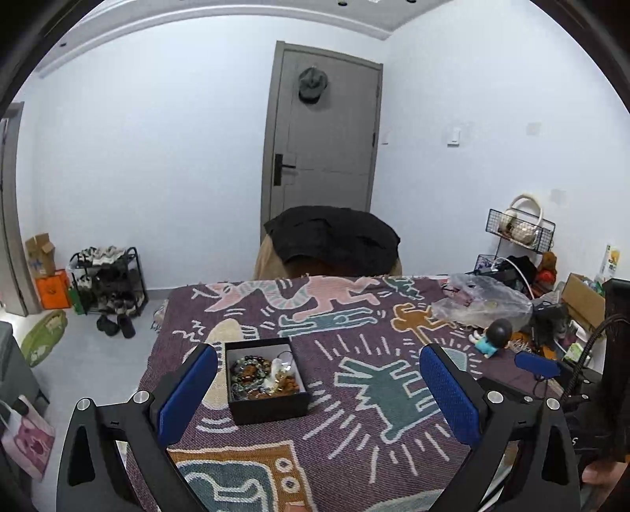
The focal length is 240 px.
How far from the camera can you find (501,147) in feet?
2.419

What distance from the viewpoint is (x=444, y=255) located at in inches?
47.41

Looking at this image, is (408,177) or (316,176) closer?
(408,177)

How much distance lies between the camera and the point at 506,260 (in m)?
0.669

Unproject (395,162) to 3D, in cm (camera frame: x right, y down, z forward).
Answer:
(56.2, -79.7, 154.7)

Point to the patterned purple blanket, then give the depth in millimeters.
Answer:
(354, 433), 279 millimeters

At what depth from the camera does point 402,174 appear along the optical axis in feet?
4.919

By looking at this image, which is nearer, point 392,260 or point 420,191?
point 392,260

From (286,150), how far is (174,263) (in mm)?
1219

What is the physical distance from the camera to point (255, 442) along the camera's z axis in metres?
0.253

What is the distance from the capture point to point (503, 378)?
35.2 centimetres

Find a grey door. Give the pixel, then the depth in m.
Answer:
[322, 129], 1.579 m

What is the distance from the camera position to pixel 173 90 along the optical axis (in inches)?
43.83

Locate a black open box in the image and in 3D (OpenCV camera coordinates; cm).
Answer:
[268, 405], at (-6.1, 16.5, 26.9)

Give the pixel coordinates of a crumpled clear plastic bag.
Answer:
[484,302]

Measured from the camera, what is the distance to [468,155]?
938 millimetres

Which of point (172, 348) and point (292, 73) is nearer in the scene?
point (172, 348)

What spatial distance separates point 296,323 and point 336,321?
3.49 inches

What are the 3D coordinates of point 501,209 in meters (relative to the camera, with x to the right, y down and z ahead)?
(0.813, -0.284, 0.816)

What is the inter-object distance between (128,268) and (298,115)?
5.615 feet

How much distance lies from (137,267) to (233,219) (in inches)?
34.73

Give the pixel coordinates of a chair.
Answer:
(330, 236)
